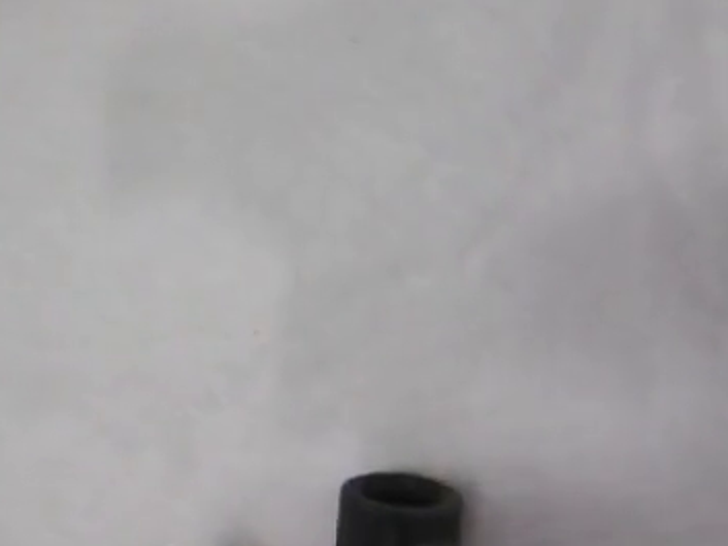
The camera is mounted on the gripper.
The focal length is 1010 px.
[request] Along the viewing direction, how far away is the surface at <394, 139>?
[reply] I'd estimate 15.2 centimeters.
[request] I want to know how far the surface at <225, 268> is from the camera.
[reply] Maybe 15.9 centimeters.
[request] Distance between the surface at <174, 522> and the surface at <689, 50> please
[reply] Approximately 10.5 centimeters.
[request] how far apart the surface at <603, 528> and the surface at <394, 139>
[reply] I get 6.5 centimeters.
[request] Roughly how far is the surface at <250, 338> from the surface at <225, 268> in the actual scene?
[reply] Somewhere around 1.2 centimeters.
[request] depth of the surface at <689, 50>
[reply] Roughly 14.3 centimeters from the viewpoint.
